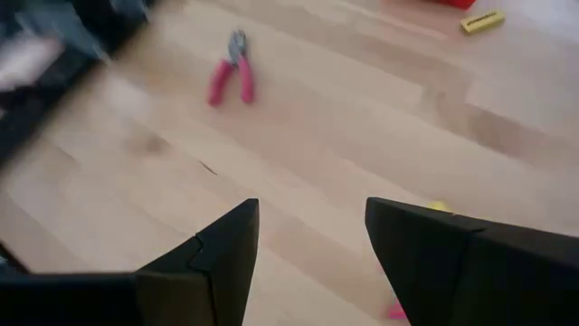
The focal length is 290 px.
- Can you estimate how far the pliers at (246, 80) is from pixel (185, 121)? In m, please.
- 0.108 meters
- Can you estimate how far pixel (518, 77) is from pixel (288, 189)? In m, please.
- 0.329 meters
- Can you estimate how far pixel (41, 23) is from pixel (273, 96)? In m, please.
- 0.451 meters
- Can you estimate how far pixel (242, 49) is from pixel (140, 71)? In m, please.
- 0.173 meters
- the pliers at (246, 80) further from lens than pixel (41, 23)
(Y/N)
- N
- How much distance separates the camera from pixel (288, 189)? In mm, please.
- 366 millimeters
